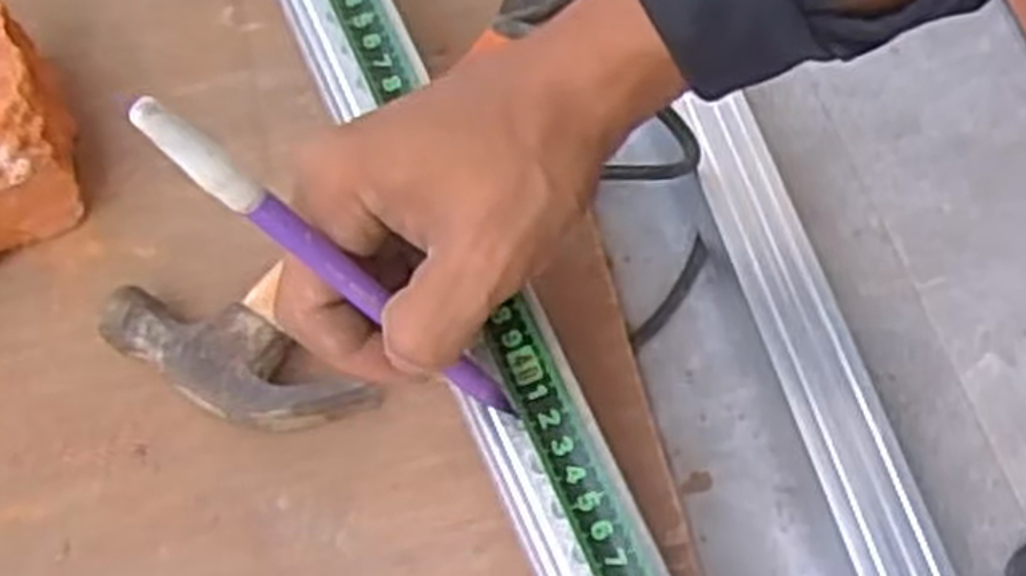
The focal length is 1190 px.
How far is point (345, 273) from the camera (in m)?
0.331
